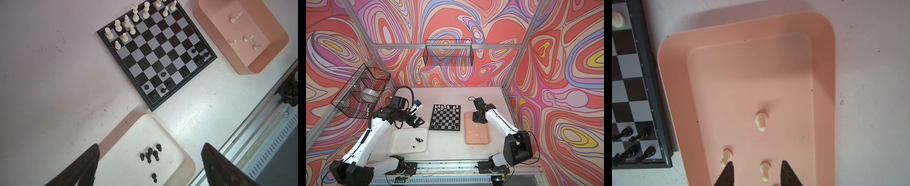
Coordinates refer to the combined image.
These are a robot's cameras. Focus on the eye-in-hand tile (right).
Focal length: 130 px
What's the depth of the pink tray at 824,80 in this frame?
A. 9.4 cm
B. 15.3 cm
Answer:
B. 15.3 cm
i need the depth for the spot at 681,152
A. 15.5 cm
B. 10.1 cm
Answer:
A. 15.5 cm
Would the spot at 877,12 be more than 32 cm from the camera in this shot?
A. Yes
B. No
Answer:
B. No
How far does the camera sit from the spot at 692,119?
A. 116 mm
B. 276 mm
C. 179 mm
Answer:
C. 179 mm
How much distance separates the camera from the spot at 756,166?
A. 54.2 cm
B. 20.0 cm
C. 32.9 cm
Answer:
B. 20.0 cm
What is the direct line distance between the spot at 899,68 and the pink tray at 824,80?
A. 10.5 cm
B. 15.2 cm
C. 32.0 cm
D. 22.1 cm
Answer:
A. 10.5 cm
